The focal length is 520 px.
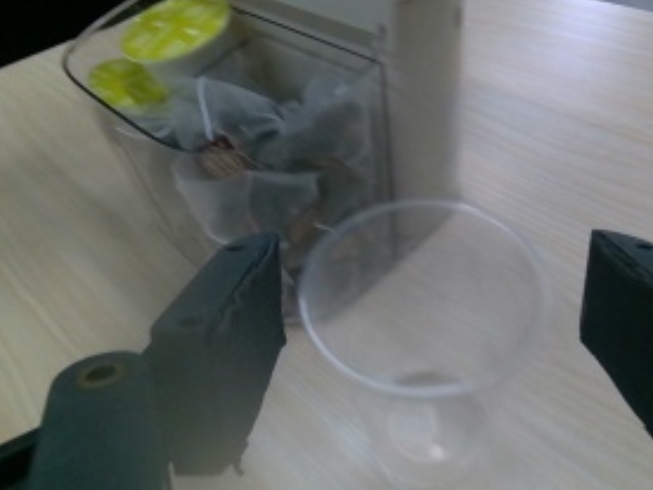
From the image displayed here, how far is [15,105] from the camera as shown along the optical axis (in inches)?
18.31

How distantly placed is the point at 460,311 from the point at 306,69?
12.4cm

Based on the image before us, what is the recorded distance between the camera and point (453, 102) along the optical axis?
0.786 feet

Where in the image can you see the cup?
(422,306)

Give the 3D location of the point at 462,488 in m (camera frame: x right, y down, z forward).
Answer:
(0.053, 0.094, 0.195)

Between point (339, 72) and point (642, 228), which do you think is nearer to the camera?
point (339, 72)

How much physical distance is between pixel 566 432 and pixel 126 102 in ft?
0.791

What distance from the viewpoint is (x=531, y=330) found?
5.24 inches

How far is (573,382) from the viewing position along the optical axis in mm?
214

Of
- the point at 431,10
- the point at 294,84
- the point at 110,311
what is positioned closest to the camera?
the point at 431,10

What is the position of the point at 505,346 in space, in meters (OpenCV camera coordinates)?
(0.057, 0.032, 0.158)

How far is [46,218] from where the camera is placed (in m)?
0.350

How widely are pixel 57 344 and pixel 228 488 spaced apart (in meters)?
0.125

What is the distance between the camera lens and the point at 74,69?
251 mm

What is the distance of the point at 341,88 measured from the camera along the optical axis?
0.646 feet

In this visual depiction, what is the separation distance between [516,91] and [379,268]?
0.252 metres

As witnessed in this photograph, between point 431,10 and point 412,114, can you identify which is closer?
point 431,10

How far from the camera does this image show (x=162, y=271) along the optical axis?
0.300m
